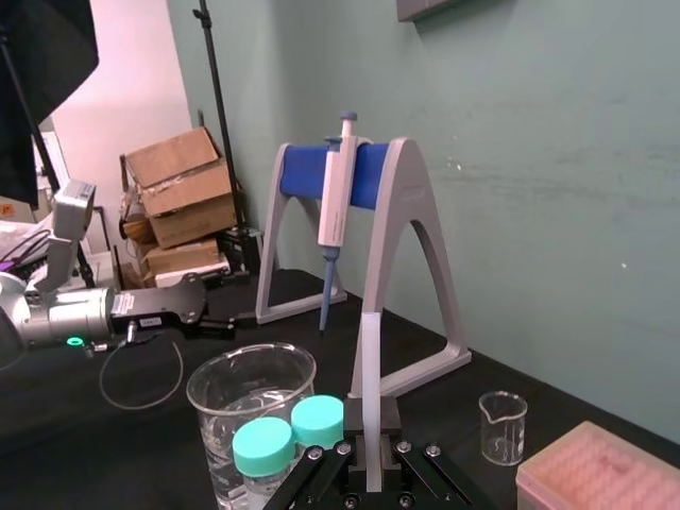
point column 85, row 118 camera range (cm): 222.0
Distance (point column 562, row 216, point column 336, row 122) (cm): 69.3
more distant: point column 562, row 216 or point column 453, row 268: point column 453, row 268
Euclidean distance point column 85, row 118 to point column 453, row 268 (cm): 222.7
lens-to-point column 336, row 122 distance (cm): 116.3
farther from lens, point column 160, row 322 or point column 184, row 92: point column 184, row 92
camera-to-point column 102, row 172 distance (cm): 232.3
